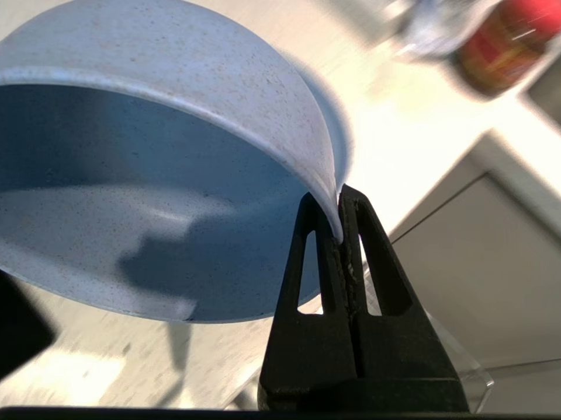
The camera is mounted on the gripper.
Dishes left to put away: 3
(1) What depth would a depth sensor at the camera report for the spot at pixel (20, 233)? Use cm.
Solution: 15.7 centimetres
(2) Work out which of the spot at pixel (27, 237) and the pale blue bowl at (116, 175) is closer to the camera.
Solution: the spot at pixel (27, 237)
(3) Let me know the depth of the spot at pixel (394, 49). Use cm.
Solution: 41.6 centimetres
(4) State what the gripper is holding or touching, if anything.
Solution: The gripper is holding a pale blue speckled bowl by its rim.
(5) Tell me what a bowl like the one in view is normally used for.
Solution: holding or serving food
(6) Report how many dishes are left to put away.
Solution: 3 dishes
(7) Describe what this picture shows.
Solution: A black gripper holds a pale blue speckled bowl over a light countertop, with a blurry red-lidded jar in the background and grey cabinet fronts to the right.
